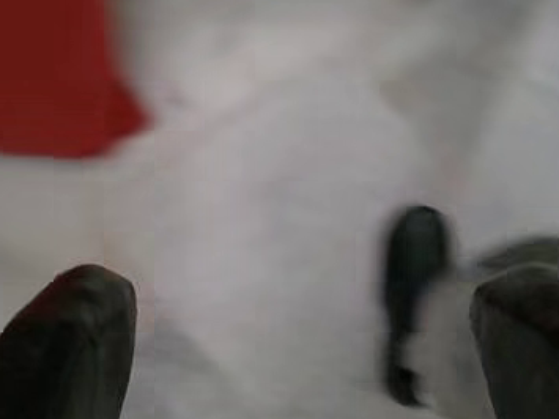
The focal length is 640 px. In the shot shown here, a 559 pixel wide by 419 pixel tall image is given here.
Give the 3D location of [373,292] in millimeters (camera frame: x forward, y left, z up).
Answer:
(604, -90, -80)

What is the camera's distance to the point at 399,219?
0.60m

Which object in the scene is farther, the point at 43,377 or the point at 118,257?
the point at 118,257

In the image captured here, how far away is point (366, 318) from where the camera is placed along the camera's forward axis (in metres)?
0.60

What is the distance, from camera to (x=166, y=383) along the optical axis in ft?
1.93

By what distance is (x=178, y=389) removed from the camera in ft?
1.93

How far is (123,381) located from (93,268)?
0.02 meters

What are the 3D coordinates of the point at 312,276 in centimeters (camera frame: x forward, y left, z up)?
(60.0, -3.1, -6.4)

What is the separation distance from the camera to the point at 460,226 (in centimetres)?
61.5

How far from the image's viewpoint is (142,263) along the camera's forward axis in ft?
1.95

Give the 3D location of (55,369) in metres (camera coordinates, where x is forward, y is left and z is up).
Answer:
(0.066, 0.024, -0.017)

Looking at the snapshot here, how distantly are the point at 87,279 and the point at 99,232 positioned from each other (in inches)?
20.90

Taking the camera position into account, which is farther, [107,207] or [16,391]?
[107,207]

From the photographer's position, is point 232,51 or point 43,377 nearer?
point 43,377

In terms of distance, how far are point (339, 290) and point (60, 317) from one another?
21.18 inches

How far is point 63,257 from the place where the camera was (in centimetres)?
60.2

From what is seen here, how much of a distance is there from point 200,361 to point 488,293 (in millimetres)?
519

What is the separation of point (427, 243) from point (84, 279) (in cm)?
51.8

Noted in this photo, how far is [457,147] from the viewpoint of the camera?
618 millimetres

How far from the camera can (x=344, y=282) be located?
60.3 cm

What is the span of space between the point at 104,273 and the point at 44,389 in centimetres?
3.2
